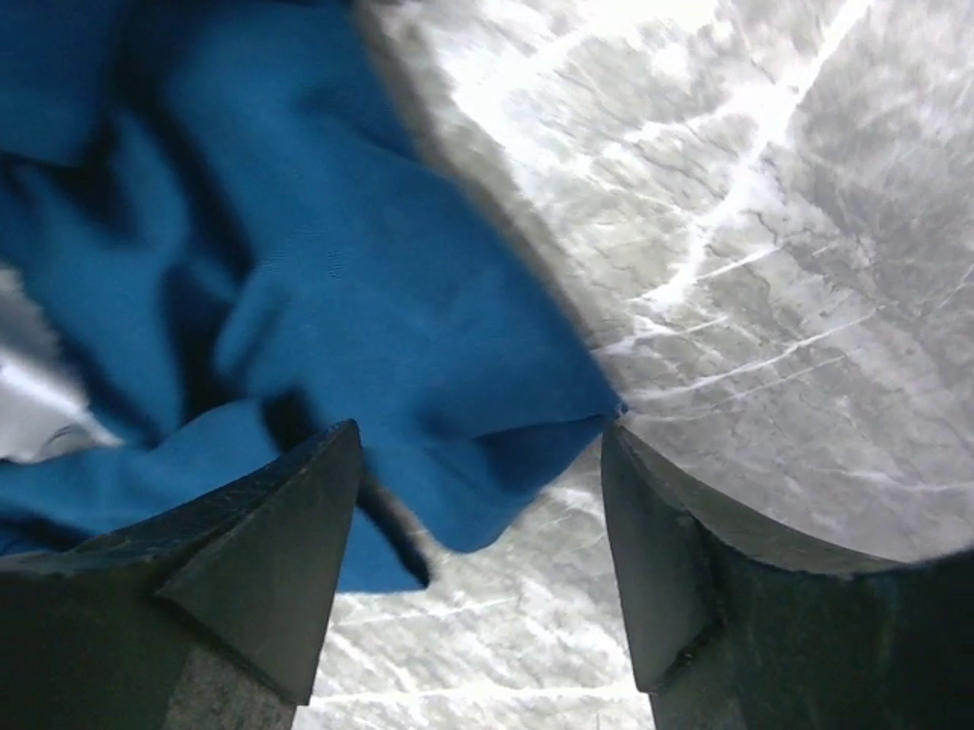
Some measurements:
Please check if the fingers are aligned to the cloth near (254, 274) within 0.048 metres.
No
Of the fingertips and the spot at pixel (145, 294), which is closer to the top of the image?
The spot at pixel (145, 294)
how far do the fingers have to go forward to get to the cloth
~0.038 metres
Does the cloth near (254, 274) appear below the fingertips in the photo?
No
